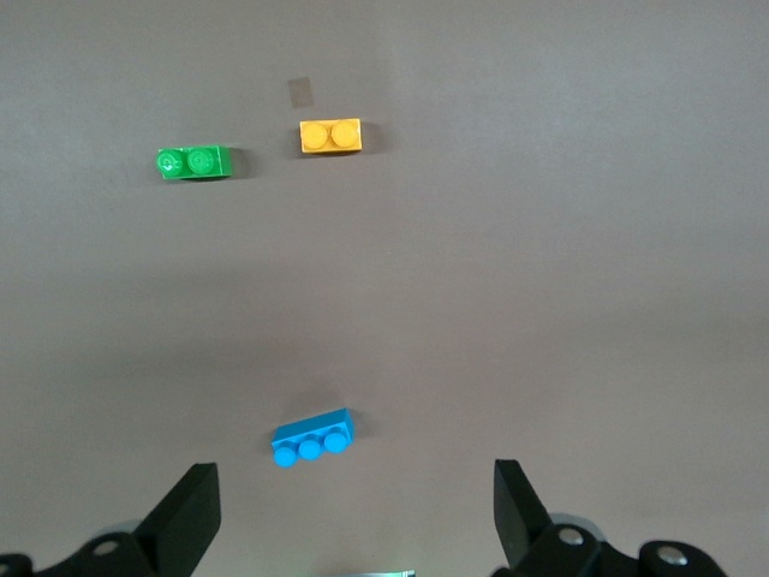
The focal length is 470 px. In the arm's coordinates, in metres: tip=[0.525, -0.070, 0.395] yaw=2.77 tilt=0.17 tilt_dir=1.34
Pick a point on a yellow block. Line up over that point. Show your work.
Yellow block: pixel (321, 135)
Going straight down, the gripper lands at: (371, 261)
Error right in the picture ~ -0.045 m
Error up in the picture ~ 0.141 m
Picture right, in the arm's axes = (cos(yaw), sin(yaw)) = (cos(2.77), sin(2.77)) = (-0.932, 0.363)
Picture up, in the arm's axes = (-sin(yaw), cos(yaw)) = (-0.363, -0.932)
Move = error right * picture right + error up * picture up = -0.045 * (-0.932, 0.363) + 0.141 * (-0.363, -0.932) = (-0.009, -0.148) m
Goal = tip + move = (0.525, -0.070) + (-0.009, -0.148) = (0.516, -0.218) m
Distance to move = sqrt((-0.009)**2 + (-0.148)**2) = 0.148 m
Lined up to begin with (within 0.02 m)? 0.148 >= 0.02, so no
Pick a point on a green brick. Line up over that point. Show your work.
Green brick: pixel (207, 161)
Going straight down, the gripper lands at: (371, 261)
Error right in the picture ~ -0.164 m
Error up in the picture ~ 0.118 m
Picture right, in the arm's axes = (cos(yaw), sin(yaw)) = (cos(2.77), sin(2.77)) = (-0.932, 0.363)
Picture up, in the arm's axes = (-sin(yaw), cos(yaw)) = (-0.363, -0.932)
Move = error right * picture right + error up * picture up = -0.164 * (-0.932, 0.363) + 0.118 * (-0.363, -0.932) = (0.110, -0.170) m
Goal = tip + move = (0.525, -0.070) + (0.110, -0.170) = (0.635, -0.240) m
Distance to move = sqrt(0.110**2 + (-0.170)**2) = 0.202 m
Lined up to begin with (within 0.02 m)? 0.202 >= 0.02, so no
